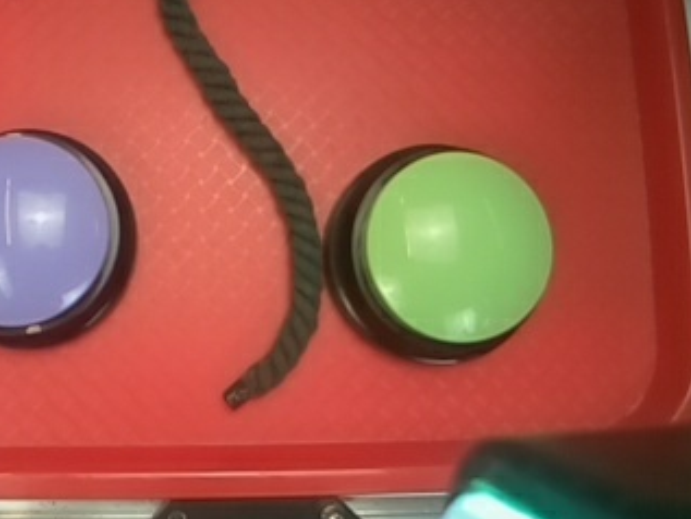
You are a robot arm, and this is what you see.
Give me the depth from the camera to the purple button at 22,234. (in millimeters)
262 millimeters from the camera.
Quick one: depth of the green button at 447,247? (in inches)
I'd estimate 11.6 inches.
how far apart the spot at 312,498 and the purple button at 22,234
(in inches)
Roughly 6.2 inches.
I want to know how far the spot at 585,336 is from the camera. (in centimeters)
It's 33.5 centimeters away.
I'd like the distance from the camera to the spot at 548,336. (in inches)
Its depth is about 13.0 inches.
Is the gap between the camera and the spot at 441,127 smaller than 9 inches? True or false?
False.
